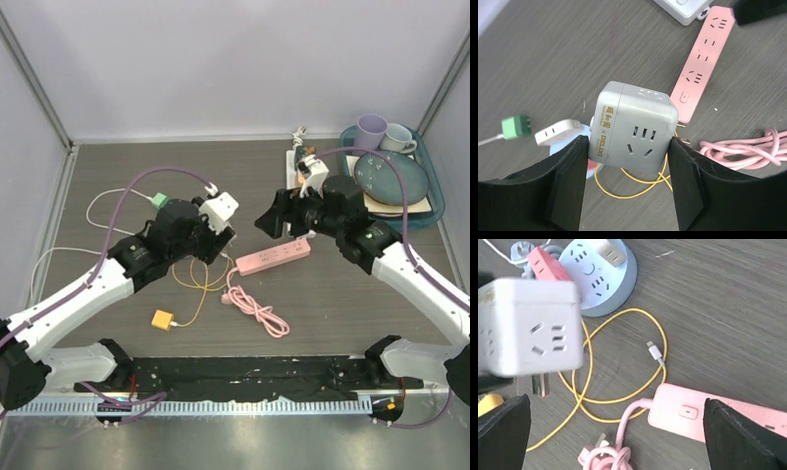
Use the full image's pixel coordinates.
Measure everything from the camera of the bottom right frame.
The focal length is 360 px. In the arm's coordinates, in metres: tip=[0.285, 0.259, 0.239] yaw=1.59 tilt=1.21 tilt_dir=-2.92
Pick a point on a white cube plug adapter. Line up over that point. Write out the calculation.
White cube plug adapter: at (529, 326)
Spot straight below the gripper: (726, 439)
Offset right in the image ≈ -0.067 m
Offset up in the image ≈ 0.054 m
Image right, in the arm's axes = (cos(yaw), sin(yaw)) = (cos(1.59), sin(1.59)) = (-0.019, 1.000)
Image up, in the arm's axes = (-sin(yaw), cos(yaw)) = (-1.000, -0.019)
Move = offset right × image right + offset up × image up = -0.067 × (-0.019, 1.000) + 0.054 × (-1.000, -0.019) = (-0.053, -0.068) m
Target = tip + move = (0.285, 0.259) + (-0.053, -0.068) = (0.232, 0.191) m
Length of the move = √((-0.053)² + (-0.068)²) = 0.086 m
Lined up to begin with (within 0.02 m)? 0.086 ≥ 0.02, so no
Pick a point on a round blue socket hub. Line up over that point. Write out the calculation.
Round blue socket hub: at (594, 271)
Spot straight below the gripper: (726, 439)
Offset right in the image ≈ -0.128 m
Offset up in the image ≈ 0.192 m
Image right, in the arm's axes = (cos(yaw), sin(yaw)) = (cos(1.59), sin(1.59)) = (-0.019, 1.000)
Image up, in the arm's axes = (-sin(yaw), cos(yaw)) = (-1.000, -0.019)
Move = offset right × image right + offset up × image up = -0.128 × (-0.019, 1.000) + 0.192 × (-1.000, -0.019) = (-0.190, -0.132) m
Target = tip + move = (0.285, 0.259) + (-0.190, -0.132) = (0.095, 0.127) m
Length of the move = √((-0.190)² + (-0.132)²) = 0.231 m
Lined up to begin with (within 0.02 m)? 0.231 ≥ 0.02, so no
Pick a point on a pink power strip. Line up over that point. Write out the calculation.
Pink power strip: at (784, 427)
Spot straight below the gripper: (726, 439)
Offset right in the image ≈ 0.053 m
Offset up in the image ≈ 0.006 m
Image right, in the arm's axes = (cos(yaw), sin(yaw)) = (cos(1.59), sin(1.59)) = (-0.019, 1.000)
Image up, in the arm's axes = (-sin(yaw), cos(yaw)) = (-1.000, -0.019)
Move = offset right × image right + offset up × image up = 0.053 × (-0.019, 1.000) + 0.006 × (-1.000, -0.019) = (-0.007, 0.053) m
Target = tip + move = (0.285, 0.259) + (-0.007, 0.053) = (0.278, 0.312) m
Length of the move = √((-0.007)² + 0.053²) = 0.053 m
Lined up to begin with (within 0.02 m)? 0.053 ≥ 0.02, so no
